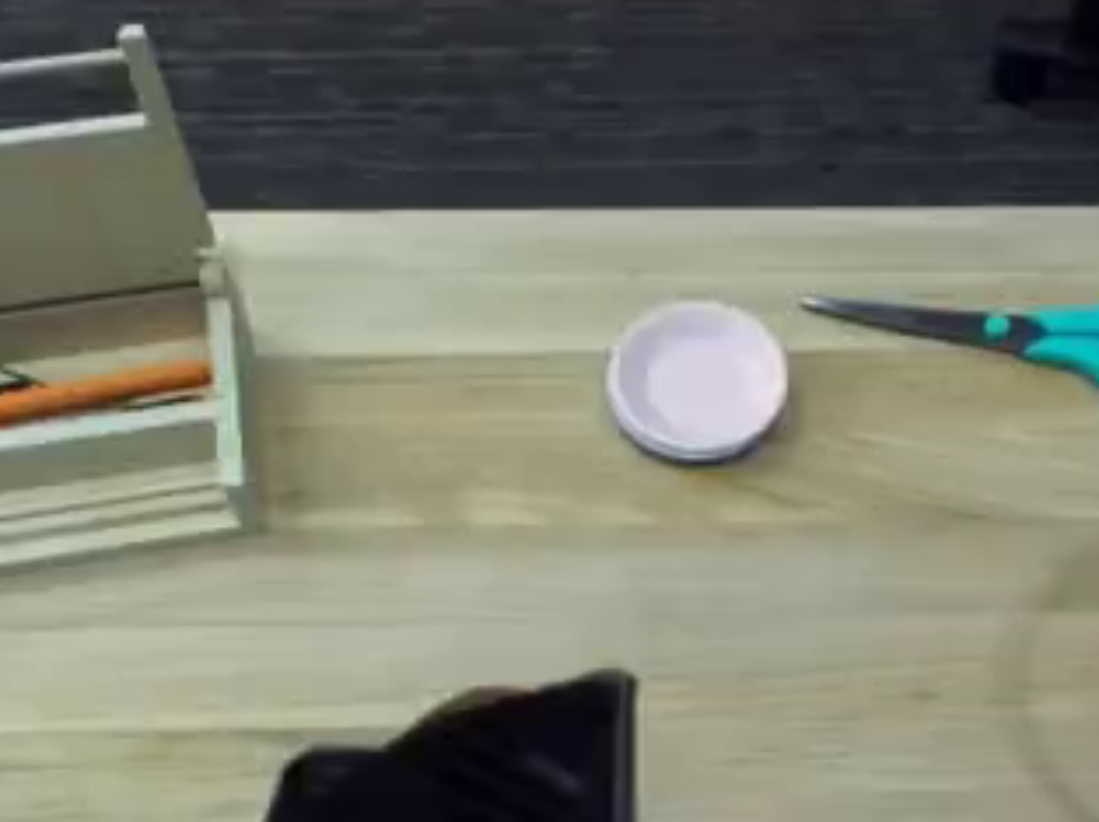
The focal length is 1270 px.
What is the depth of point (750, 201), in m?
1.794
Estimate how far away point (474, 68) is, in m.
1.902
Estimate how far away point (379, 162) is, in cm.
181.6
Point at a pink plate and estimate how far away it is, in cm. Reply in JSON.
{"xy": [698, 369], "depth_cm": 58.7}
